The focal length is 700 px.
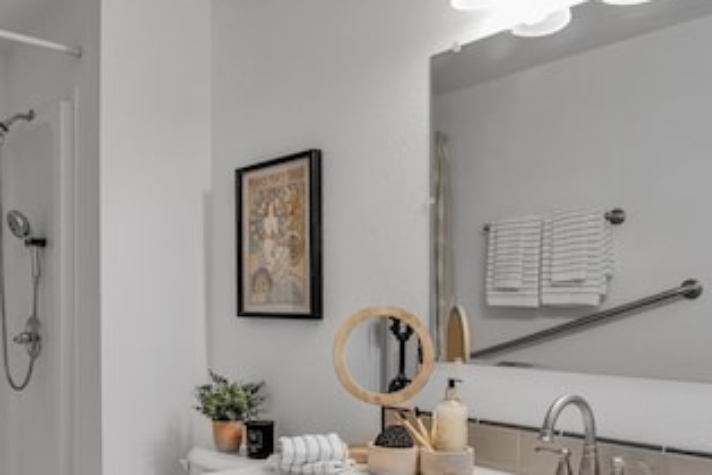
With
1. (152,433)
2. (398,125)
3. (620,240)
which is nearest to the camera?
(620,240)

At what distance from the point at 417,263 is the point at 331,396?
53cm

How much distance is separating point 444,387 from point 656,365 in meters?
0.54

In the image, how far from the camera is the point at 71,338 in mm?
2539

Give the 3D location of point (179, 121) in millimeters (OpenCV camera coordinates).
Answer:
(-676, -436, 2643)

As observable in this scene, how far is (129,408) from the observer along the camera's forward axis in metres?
2.38

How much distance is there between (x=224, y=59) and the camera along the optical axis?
2.69m

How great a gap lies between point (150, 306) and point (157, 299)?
0.04 metres

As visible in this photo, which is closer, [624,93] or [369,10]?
[624,93]

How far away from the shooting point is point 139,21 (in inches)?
101

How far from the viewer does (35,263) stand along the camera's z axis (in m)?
2.77

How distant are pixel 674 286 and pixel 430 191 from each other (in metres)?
0.65

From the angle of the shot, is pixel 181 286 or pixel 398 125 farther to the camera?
pixel 181 286

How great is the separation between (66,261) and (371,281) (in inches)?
48.9

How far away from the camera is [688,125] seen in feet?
4.95

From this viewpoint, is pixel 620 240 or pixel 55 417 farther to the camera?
pixel 55 417

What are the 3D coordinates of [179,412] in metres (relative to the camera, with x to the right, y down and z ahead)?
(-0.67, 0.66, 2.53)

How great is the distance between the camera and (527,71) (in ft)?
5.83

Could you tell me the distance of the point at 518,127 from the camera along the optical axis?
5.84ft

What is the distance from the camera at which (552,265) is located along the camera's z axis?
5.53 ft

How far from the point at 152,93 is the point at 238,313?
867 millimetres

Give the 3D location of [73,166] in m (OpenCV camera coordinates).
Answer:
(-1.08, -0.27, 2.58)

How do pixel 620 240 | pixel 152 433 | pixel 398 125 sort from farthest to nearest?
pixel 152 433 > pixel 398 125 > pixel 620 240
